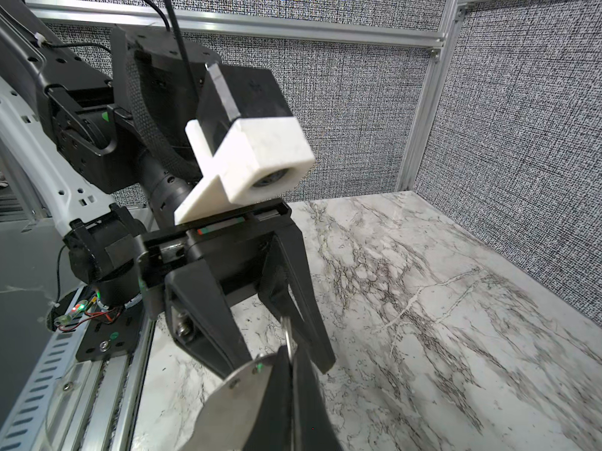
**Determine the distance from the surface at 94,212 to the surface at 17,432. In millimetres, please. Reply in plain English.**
Measured point to point, the surface at 94,212 and the surface at 17,432 are 236mm apart.

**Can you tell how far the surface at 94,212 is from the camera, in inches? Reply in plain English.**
The depth of the surface at 94,212 is 12.8in.

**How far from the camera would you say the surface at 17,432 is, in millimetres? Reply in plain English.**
The surface at 17,432 is at a depth of 274mm.

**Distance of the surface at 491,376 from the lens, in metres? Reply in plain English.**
The depth of the surface at 491,376 is 0.362m.

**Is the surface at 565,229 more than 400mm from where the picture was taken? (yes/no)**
Yes

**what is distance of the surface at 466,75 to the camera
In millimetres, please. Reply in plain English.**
The distance from the camera to the surface at 466,75 is 649mm.

